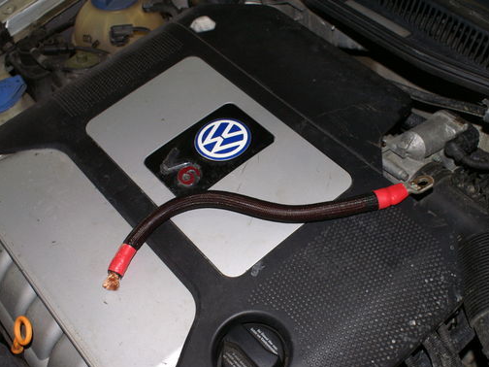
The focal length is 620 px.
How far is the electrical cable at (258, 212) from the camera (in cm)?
72.7
